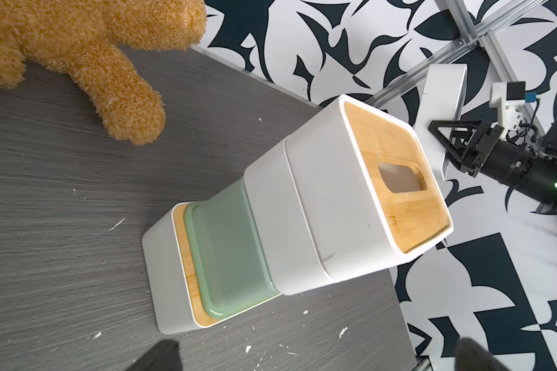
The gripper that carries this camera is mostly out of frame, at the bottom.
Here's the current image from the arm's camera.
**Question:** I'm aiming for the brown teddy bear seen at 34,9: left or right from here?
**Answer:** left

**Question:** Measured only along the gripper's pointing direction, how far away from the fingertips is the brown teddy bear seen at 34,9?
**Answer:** 289 mm

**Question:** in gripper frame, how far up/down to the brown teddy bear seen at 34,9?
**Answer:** 116 mm up

